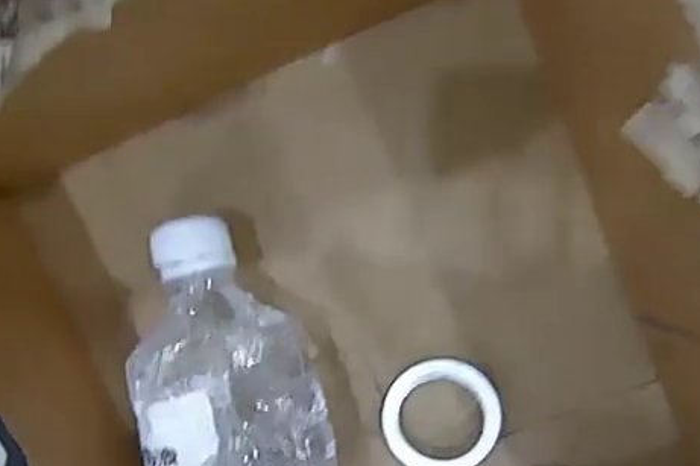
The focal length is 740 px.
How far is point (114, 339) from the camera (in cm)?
31.5
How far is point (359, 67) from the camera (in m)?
0.297
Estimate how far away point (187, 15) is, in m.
0.204
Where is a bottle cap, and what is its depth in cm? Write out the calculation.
Position in the image: (182, 246)
Endpoints: (151, 254), (230, 237)
Size in the image = sqrt((230 - 151)**2 + (254 - 237)**2) = 81 px
True size ~ 2.8 cm
Distance = focal length * true size / size in the image = 740 * 2.8 / 81 = 25.6 cm
